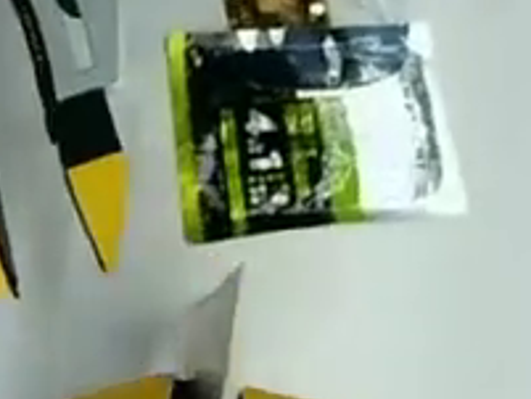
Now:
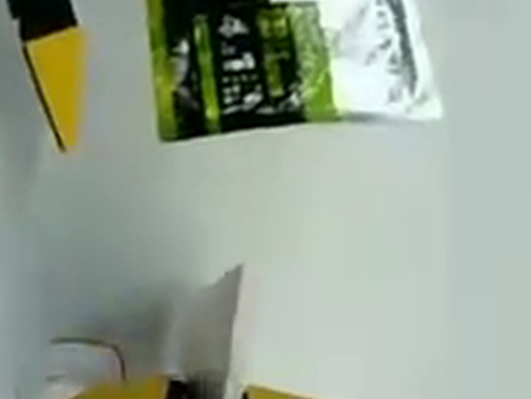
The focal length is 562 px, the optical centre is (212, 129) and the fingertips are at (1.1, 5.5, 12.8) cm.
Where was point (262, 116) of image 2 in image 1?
[288, 217]
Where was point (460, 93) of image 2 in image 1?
[484, 184]
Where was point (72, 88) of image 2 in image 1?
[116, 217]
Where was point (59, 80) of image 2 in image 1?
[102, 209]
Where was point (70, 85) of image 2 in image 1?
[113, 214]
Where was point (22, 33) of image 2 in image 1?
[62, 159]
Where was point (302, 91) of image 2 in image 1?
[328, 189]
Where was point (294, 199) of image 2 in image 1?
[321, 295]
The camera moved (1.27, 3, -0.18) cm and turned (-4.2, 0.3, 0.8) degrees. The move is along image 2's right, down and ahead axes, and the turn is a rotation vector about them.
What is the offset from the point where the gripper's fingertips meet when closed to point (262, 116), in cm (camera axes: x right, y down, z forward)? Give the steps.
Match in image 1: (288, 217)
Lens distortion: small
Corrected for the turn = (288, 217) rotated by (4.2, -0.3, -0.8) degrees = (285, 174)
Parallax in y = 174 − 116 = 58 px
Pixels from centre = 174 − 129 = 45 px
Depth = (focal length × move down − pixels from centre × move ahead) / parallax = (562 × 3 − 45 × (-0.18)) / 58 = (1686 − (-8.1)) / 58 = 1694.1 / 58 = 29.2 cm
Right of the camera = (x − centre x) × depth / focal length = (262 − 212) × 29.2 / 562 = 2.6 cm
Down from the camera = (y − centre y) × depth / focal length = (116 − 129) × 29.2 / 562 = -0.7 cm
Offset = (right, down, depth) − fingertips = (2.6, -0.7, 29.2) − (1.1, 5.5, 12.8) = (1.5, -6.2, 16.4) cm
Between the fingers? no
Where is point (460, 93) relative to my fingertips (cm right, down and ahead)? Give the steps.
Match in image 1: (484, 184)
Lens distortion: too large to triangulate
Depth ≈ 31.1 cm
Right of the camera ≈ 14.8 cm
Down from the camera ≈ -2.1 cm
Offset = (right, down, depth) − fingertips = (14.8, -2.1, 31.1) − (1.1, 5.5, 12.8) = (13.7, -7.6, 18.3) cm
Between the fingers? no
